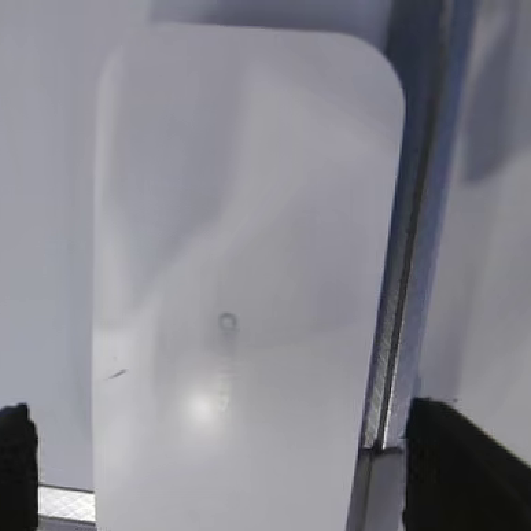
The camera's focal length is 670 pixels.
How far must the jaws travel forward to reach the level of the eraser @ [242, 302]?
2.8 centimetres ahead.
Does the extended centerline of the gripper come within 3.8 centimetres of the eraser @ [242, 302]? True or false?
true
